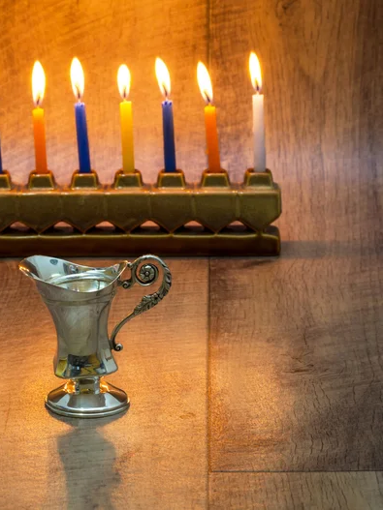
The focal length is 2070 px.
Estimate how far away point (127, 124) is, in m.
1.335
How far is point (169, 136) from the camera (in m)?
1.330
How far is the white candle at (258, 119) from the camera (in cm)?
132.6
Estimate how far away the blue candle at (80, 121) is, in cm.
132.8
